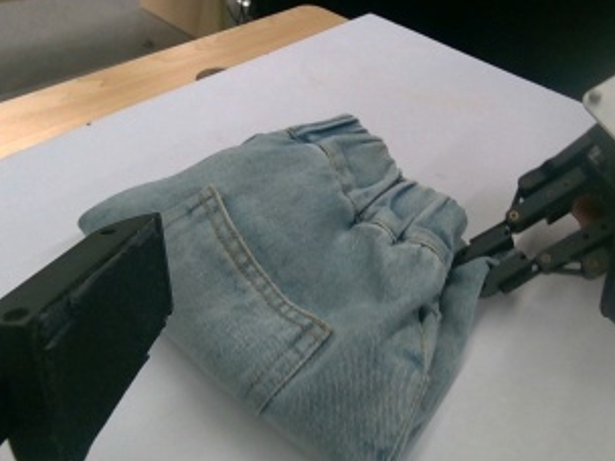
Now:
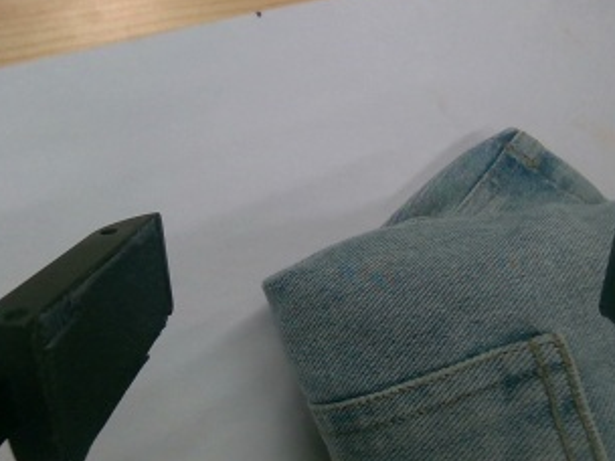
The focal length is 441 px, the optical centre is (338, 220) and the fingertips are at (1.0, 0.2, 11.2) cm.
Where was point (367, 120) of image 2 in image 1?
[167, 158]
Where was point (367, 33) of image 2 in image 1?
[164, 115]
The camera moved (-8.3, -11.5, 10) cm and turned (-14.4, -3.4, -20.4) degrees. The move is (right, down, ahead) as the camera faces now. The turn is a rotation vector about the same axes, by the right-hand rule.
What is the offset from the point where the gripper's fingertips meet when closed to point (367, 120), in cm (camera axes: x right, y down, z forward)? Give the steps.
In image 1: (167, 158)
Lens distortion: small
Without the rotation = (167, 158) rotated by (14.4, 3.4, 20.4) degrees = (237, -14)
Shift in y = -14 - 120 = -134 px
Pixels from centre = -14 - 220 = -234 px
Depth = (focal length * move down - pixels from centre * move ahead) / shift = (441 * (-11.5) - (-234) * 10) / (-134) = (-5071.5 - (-2340)) / (-134) = -2731.5 / (-134) = 20.4 cm
Right of the camera = (x - centre x) * depth / focal length = (367 - 338) * 20.4 / 441 = 1.3 cm
Down from the camera = (y - centre y) * depth / focal length = (120 - 220) * 20.4 / 441 = -4.6 cm
Offset = (right, down, depth) - fingertips = (1.3, -4.6, 20.4) - (1.0, 0.2, 11.2) = (0.3, -4.8, 9.2) cm
Would the fingertips close on that exact spot? no
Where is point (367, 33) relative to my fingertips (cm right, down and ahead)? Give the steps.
In image 1: (164, 115)
Lens distortion: small
Without the rotation = (164, 115) rotated by (14.4, 3.4, 20.4) degrees = (247, -64)
Shift in x = 247 - 367 = -120 px
Pixels from centre = 247 - 338 = -91 px
Depth = (focal length * move right - pixels from centre * move ahead) / shift = (441 * (-8.3) - (-91) * 10) / (-120) = (-3660.3 - (-910)) / (-120) = -2750.3 / (-120) = 22.9 cm
Right of the camera = (x - centre x) * depth / focal length = (367 - 338) * 22.9 / 441 = 1.5 cm
Down from the camera = (y - centre y) * depth / focal length = (33 - 220) * 22.9 / 441 = -9.7 cm
Offset = (right, down, depth) - fingertips = (1.5, -9.7, 22.9) - (1.0, 0.2, 11.2) = (0.5, -9.9, 11.7) cm
Would the fingertips close on that exact spot? no
